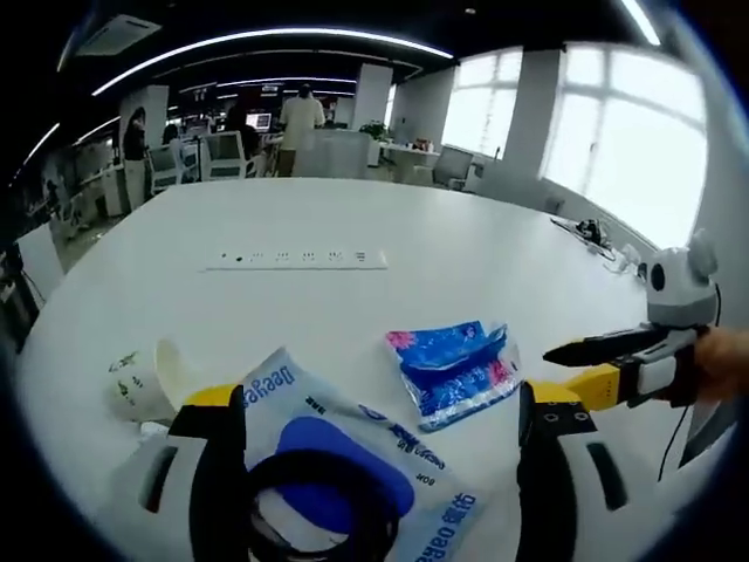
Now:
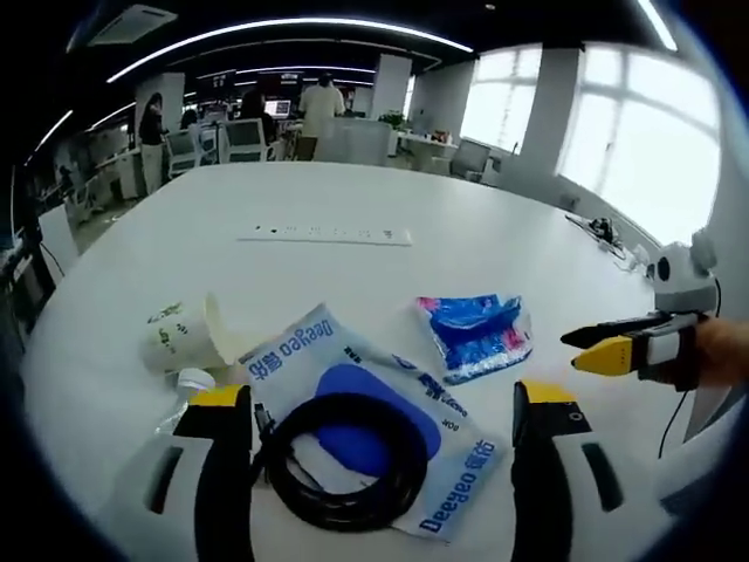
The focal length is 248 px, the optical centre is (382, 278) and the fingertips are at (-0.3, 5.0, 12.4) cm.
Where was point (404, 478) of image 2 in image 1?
[372, 539]
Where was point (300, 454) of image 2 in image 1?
[264, 511]
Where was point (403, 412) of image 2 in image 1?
[369, 470]
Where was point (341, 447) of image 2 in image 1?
[306, 505]
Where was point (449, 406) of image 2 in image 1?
[424, 459]
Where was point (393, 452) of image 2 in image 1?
[360, 512]
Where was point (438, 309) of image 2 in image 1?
[413, 345]
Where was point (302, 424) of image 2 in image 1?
[264, 480]
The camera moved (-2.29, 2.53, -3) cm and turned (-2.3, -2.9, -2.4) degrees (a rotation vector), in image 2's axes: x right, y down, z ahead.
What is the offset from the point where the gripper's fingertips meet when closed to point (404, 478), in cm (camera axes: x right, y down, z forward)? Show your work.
In image 1: (372, 539)
Lens distortion: too large to triangulate
Depth by eye ≈ 13.0 cm
Right of the camera ≈ 1.6 cm
Down from the camera ≈ 13.9 cm
From the fingertips = (right, down, depth) - fingertips = (1.6, 13.9, 13.0) - (-0.3, 5.0, 12.4) = (1.9, 8.9, 0.6) cm
Would closing now pinch that exact spot? no
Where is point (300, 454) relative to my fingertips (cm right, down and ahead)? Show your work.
In image 1: (264, 511)
Lens distortion: too large to triangulate
Depth by eye ≈ 13.5 cm
Right of the camera ≈ -5.8 cm
Down from the camera ≈ 12.5 cm
From the fingertips = (right, down, depth) - fingertips = (-5.8, 12.5, 13.5) - (-0.3, 5.0, 12.4) = (-5.5, 7.5, 1.1) cm
Would closing now pinch that exact spot? no
